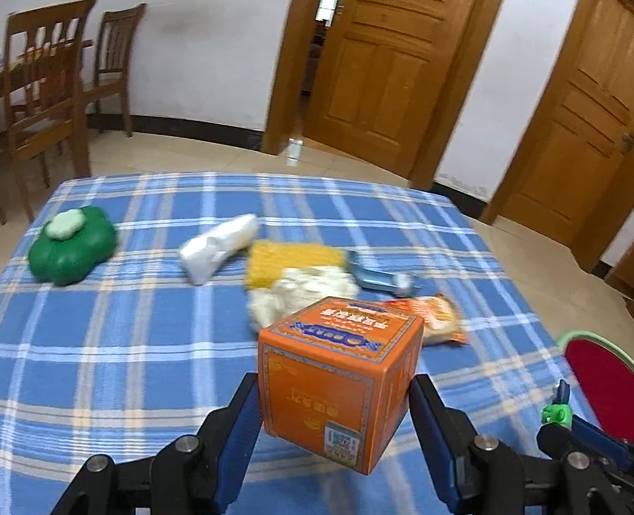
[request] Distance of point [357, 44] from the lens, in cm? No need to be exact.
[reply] Around 165 centimetres.
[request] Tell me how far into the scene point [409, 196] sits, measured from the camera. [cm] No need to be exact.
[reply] Around 44 centimetres.
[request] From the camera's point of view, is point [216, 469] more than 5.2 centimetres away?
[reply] Yep.
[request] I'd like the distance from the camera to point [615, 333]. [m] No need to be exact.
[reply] Around 1.23 metres.
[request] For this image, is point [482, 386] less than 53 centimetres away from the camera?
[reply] Yep.
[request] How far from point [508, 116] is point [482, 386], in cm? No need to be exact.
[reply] Around 165 centimetres.
